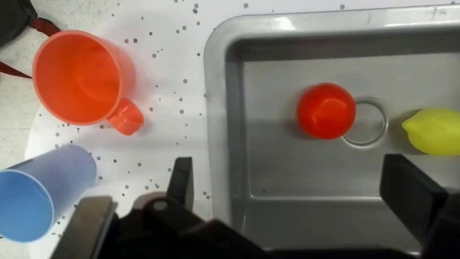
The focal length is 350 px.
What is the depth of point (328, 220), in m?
0.286
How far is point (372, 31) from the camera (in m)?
0.224
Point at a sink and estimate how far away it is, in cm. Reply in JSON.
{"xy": [218, 100], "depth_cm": 24.7}
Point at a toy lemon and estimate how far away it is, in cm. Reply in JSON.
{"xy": [443, 132], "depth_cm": 25.5}
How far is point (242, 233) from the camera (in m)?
0.273
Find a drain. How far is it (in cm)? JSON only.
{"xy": [368, 123], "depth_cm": 29.4}
